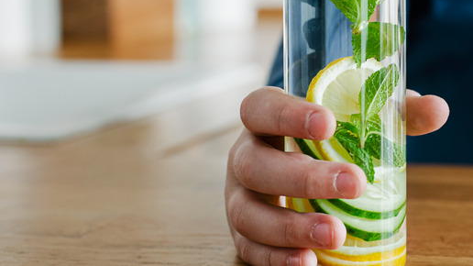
Along the viewing direction, how far away is the green mint sprig at column 363, row 49? roughly 73.1 cm
What's the span of the lemon slice at column 339, row 97 along its longest direction? roughly 5.7 cm
How far apart are the lemon slice at column 339, row 97 and the green mint sprig at column 363, row 49 in real space, point to point? roughly 2.9 cm
What's the span of the cucumber slice at column 361, row 223 along its longest direction? roughly 5.1 cm
